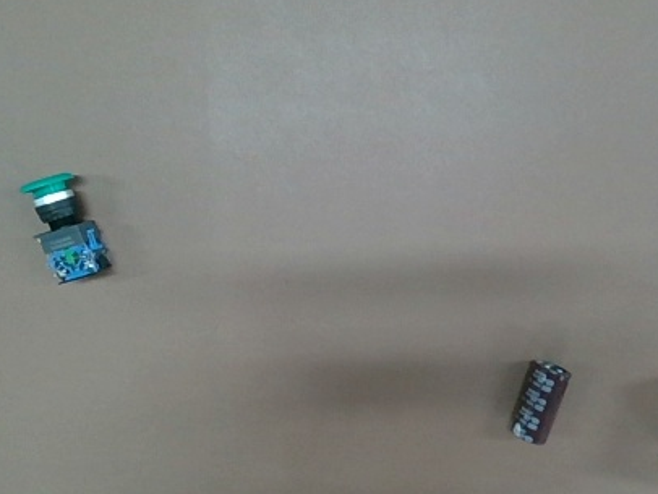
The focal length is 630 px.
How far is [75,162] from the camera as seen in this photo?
50.4 centimetres

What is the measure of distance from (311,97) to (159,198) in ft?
0.464

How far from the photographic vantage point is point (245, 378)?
51.6cm

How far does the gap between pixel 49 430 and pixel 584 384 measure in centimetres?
45.0

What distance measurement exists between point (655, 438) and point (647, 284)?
0.133 m

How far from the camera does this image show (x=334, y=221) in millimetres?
494

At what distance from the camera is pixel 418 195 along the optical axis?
1.594 feet

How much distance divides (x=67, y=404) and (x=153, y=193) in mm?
194

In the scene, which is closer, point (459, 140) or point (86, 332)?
point (459, 140)

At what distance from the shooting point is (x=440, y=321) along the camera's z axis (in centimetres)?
49.7

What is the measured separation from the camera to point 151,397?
1.722 ft

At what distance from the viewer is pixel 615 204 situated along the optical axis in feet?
1.558

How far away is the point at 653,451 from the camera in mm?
498

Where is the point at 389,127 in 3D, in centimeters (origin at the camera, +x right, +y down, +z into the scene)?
(4.7, -9.0, 48.1)

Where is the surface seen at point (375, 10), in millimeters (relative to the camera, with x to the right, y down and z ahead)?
(35, -173, 471)

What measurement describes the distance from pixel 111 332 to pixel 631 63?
0.456 metres

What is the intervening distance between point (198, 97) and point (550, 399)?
355 millimetres

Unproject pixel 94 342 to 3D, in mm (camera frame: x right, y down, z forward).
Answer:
(-191, 79, 522)

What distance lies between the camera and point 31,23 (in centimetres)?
49.1

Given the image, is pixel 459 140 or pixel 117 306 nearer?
pixel 459 140

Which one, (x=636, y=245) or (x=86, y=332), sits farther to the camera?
(x=86, y=332)
